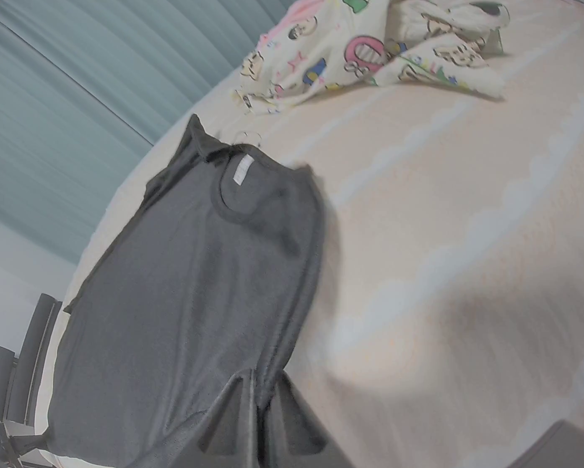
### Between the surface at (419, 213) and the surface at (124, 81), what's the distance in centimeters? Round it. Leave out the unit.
174

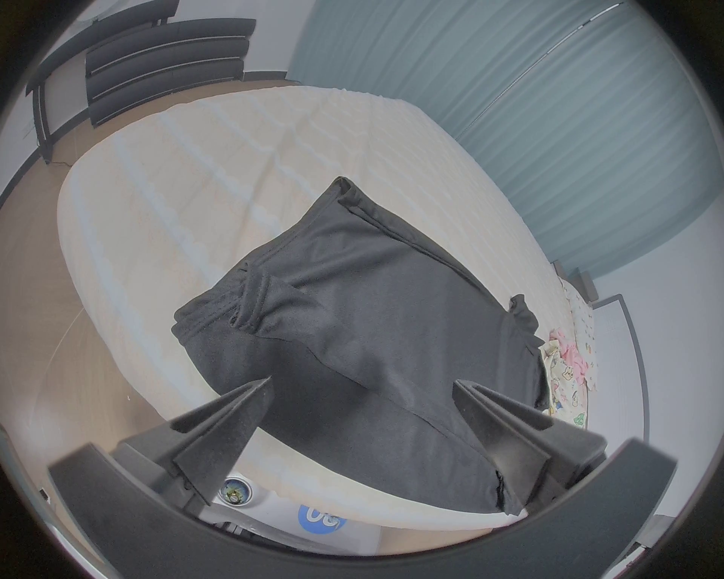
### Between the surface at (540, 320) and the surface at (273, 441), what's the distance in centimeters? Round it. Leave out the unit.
74

